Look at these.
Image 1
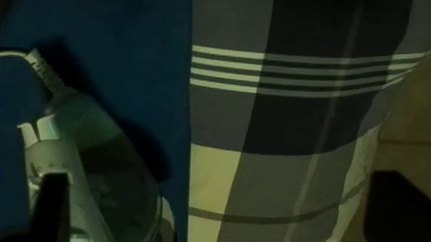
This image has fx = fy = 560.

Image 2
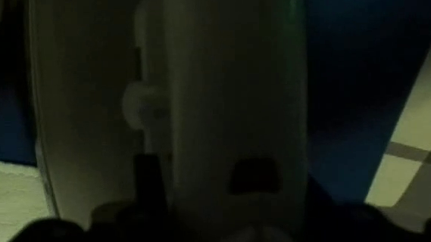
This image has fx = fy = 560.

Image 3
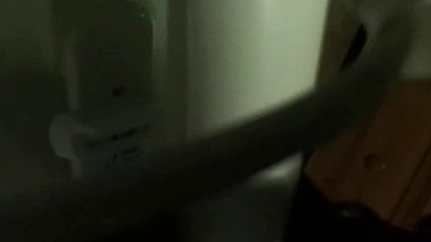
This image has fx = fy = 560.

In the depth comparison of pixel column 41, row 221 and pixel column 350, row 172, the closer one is pixel column 41, row 221.
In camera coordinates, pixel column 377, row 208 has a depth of 1.57 meters.
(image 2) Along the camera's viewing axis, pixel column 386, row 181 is 0.40 meters out.
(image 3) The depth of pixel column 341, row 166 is 1.63 meters.
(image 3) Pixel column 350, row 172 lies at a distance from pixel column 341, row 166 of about 0.03 meters.
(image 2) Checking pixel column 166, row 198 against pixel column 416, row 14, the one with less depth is pixel column 166, row 198.
